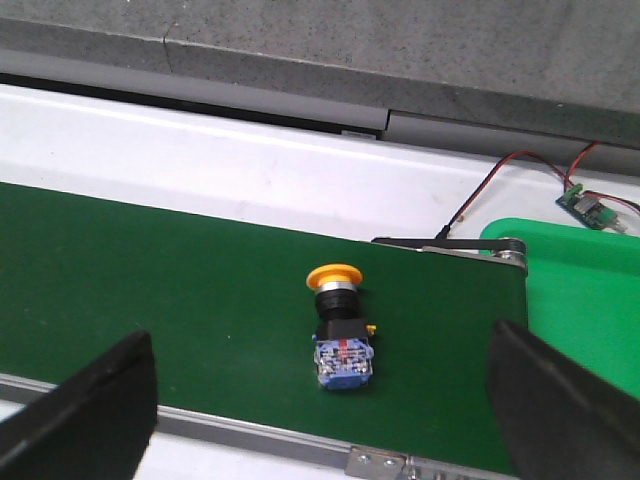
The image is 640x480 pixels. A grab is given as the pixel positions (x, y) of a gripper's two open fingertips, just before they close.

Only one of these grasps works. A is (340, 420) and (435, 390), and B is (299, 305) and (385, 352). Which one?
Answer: B

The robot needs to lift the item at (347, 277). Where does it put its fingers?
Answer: [[297, 334], [377, 328]]

